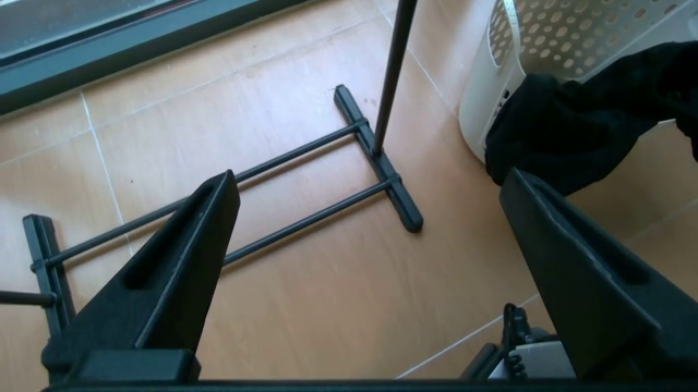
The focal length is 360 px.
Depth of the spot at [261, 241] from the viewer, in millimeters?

728 mm

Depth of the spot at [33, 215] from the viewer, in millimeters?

713 mm

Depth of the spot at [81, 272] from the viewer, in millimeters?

715 mm

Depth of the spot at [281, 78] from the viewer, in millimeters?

859 mm

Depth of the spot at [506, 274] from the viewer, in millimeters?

738 mm

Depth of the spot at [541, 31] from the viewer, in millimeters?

781 mm

